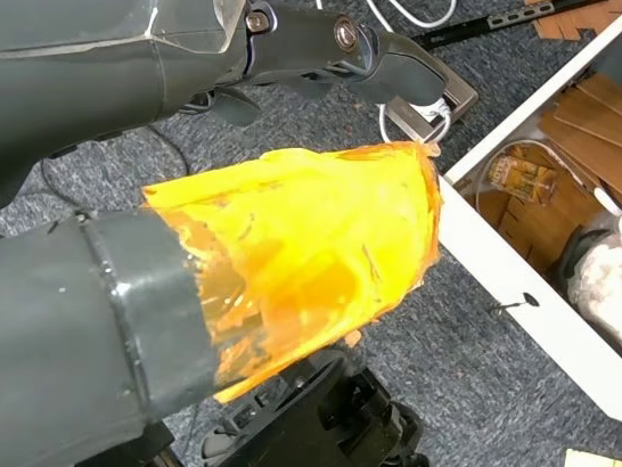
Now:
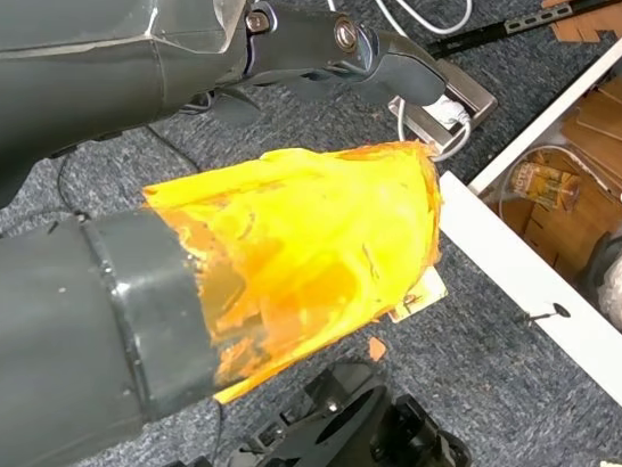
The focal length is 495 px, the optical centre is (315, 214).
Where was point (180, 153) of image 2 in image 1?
[164, 138]
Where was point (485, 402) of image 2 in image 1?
[457, 390]
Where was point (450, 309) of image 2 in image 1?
[425, 298]
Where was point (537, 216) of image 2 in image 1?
[512, 209]
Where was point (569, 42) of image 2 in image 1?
[550, 39]
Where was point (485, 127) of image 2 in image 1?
[466, 120]
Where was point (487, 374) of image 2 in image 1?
[459, 362]
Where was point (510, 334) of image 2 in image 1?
[484, 323]
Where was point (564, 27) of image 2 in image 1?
[546, 25]
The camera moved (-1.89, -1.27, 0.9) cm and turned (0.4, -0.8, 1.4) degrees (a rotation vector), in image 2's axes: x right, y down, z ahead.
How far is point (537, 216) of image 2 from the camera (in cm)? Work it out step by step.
Match in image 1: (512, 209)
Lens distortion: small
Corrected for the turn = (512, 209) rotated by (-0.4, 0.8, -1.4) degrees = (520, 208)
Disparity in x = 520 − 537 = -17 px
Pixels from centre = 520 − 315 = 205 px
Depth = (focal length × move right − pixels from centre × move ahead) ÷ disparity = (495 × (-1.89) − 205 × 0.9) ÷ (-17) = (-935.55 − 184.5) ÷ (-17) = -1120.05 ÷ (-17) = 65.9 cm
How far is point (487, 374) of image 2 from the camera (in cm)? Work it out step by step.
Match in image 1: (459, 362)
Lens distortion: small
Corrected for the turn = (459, 362) rotated by (-0.4, 0.8, -1.4) degrees = (470, 363)
Disparity in x = 470 − 487 = -17 px
Pixels from centre = 470 − 315 = 155 px
Depth = (focal length × move right − pixels from centre × move ahead) ÷ disparity = (495 × (-1.89) − 155 × 0.9) ÷ (-17) = (-935.55 − 139.5) ÷ (-17) = -1075.05 ÷ (-17) = 63.2 cm
